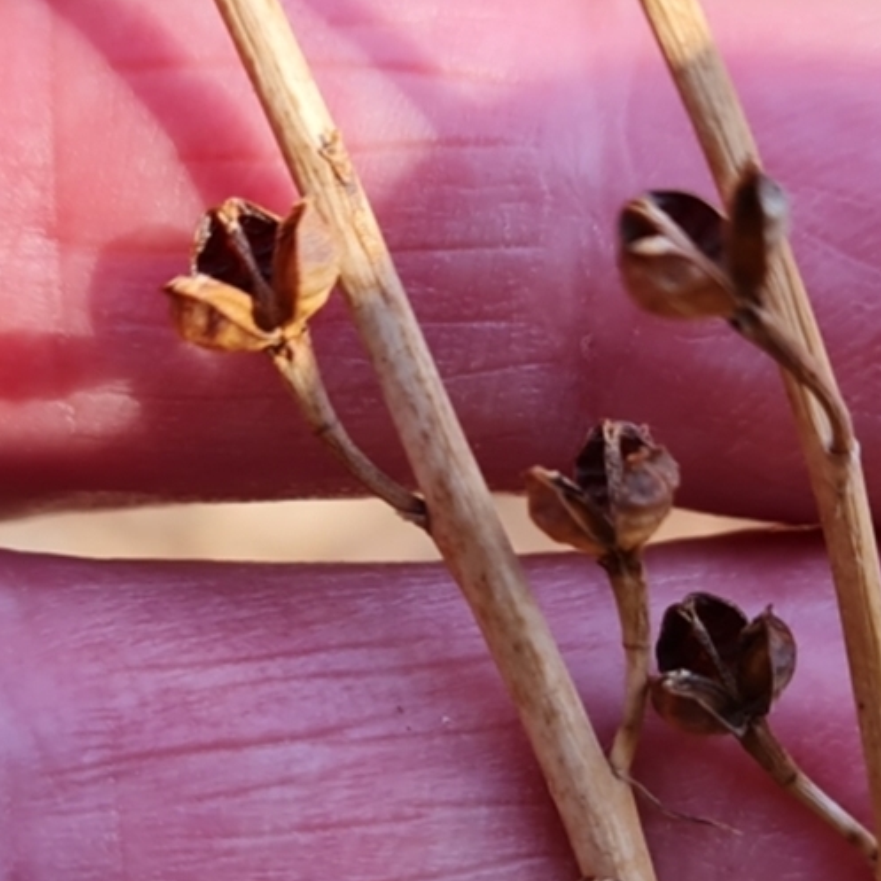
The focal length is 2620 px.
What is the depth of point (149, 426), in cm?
9.2
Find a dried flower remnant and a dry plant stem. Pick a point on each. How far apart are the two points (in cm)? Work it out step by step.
Dried flower remnant: pixel (614, 541), depth: about 7.6 cm
Dry plant stem: pixel (635, 654), depth: about 7.9 cm
Offset across the image: about 0.3 cm
Depth offset = 7.9 - 7.6 = 0.3 cm
Total distance = sqrt(offset across the image^2 + depth offset^2) = sqrt(0.3^2 + 0.3^2) = 0.4 cm
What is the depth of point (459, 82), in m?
0.091
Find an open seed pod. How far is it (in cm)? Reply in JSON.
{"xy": [254, 277], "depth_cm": 7.8}
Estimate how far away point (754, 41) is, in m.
0.092
